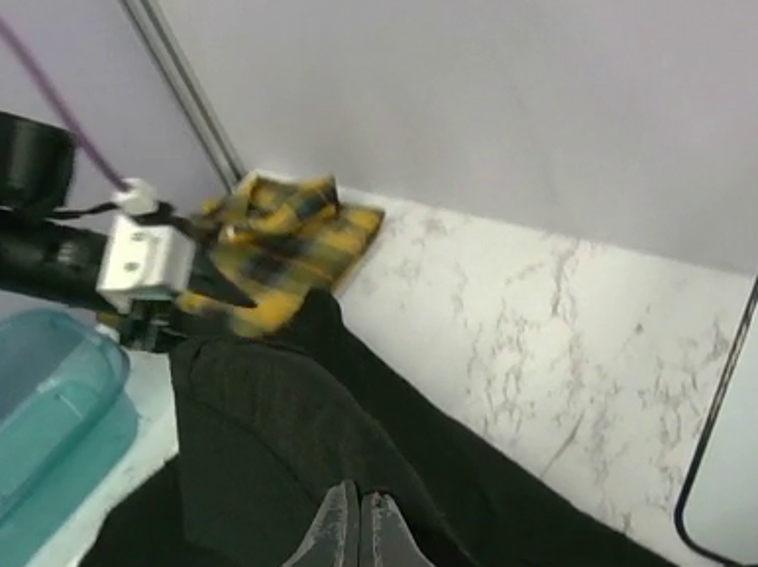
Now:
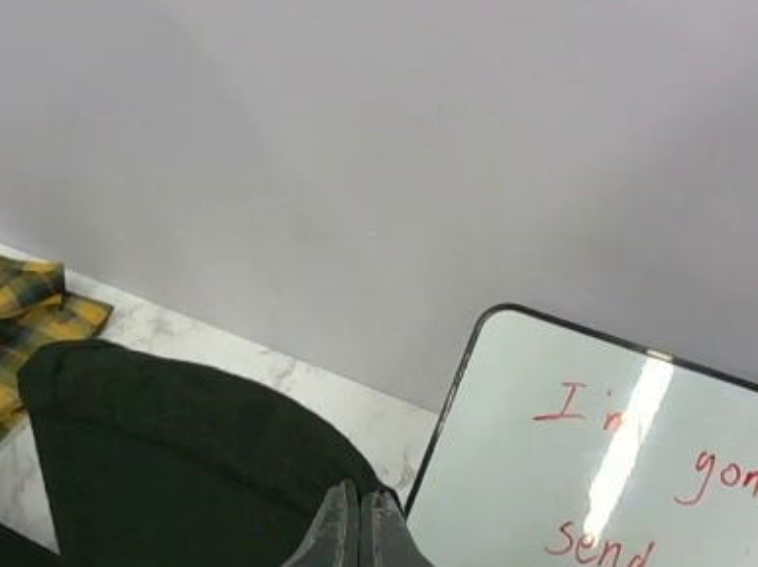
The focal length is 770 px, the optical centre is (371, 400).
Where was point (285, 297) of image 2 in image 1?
[563, 166]
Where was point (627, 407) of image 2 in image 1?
out of view
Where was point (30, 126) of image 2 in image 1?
[293, 37]
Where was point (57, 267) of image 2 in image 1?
[329, 180]
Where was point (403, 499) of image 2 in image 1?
[718, 371]
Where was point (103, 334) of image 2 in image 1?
[376, 240]
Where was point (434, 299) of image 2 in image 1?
[746, 127]
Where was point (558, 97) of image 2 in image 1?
out of view
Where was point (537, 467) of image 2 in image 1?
out of view
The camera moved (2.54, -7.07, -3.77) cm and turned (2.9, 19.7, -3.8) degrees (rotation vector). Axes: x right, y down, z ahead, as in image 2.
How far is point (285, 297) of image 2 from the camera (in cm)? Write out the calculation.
In image 1: (563, 166)
Lens distortion: small
Corrected for the turn = (563, 166) rotated by (-2.9, -19.7, 3.8) degrees = (307, 218)
Parallax in y = 218 − 297 = -79 px
Pixels from centre = 218 − 400 = -182 px
Depth = (focal length × move down − pixels from centre × move ahead) / parallax = (770 × (-7.07) − (-182) × (-3.77)) / (-79) = (-5443.9 − 686.14) / (-79) = -6130.04 / (-79) = 77.6 cm
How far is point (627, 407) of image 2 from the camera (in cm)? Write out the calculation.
In image 1: out of view, so can't triangulate
Depth ≈ 54.9 cm
